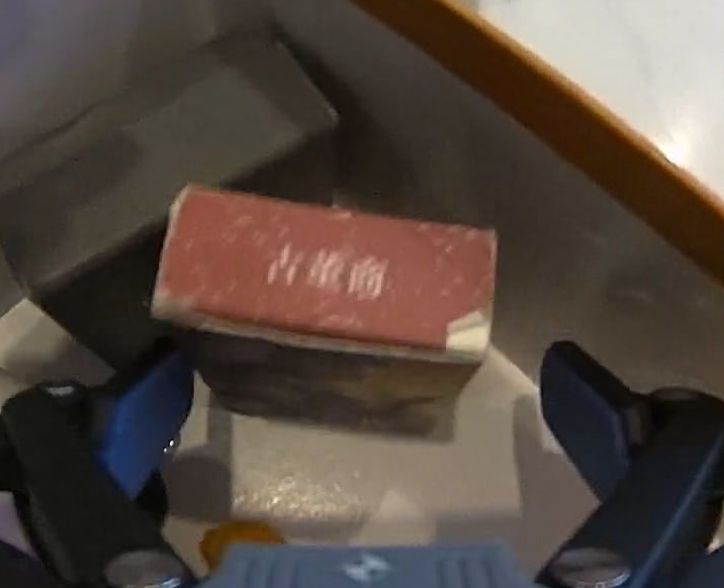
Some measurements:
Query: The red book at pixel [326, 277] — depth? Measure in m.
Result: about 0.108 m
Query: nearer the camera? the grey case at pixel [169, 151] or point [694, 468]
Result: point [694, 468]
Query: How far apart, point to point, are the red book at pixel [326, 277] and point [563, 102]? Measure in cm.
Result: about 4.6 cm
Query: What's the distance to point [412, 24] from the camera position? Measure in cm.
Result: about 12.5 cm
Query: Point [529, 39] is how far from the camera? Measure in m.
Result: about 0.253 m
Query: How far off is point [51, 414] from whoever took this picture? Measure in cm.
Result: about 8.7 cm
